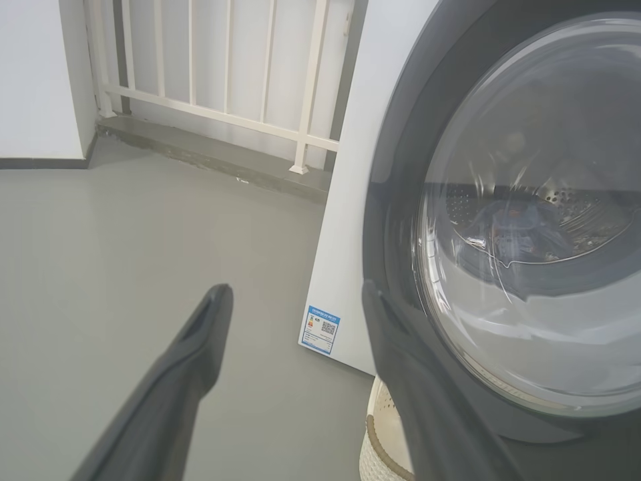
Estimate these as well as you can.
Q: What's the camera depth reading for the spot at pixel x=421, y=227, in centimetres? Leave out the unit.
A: 48.4
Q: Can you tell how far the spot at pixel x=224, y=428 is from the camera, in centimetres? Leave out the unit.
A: 53.1
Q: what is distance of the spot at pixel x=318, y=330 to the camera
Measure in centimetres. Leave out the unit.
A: 65.5
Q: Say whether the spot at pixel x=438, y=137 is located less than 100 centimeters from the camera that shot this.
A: yep
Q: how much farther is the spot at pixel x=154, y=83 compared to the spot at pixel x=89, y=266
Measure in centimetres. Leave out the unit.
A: 48.3
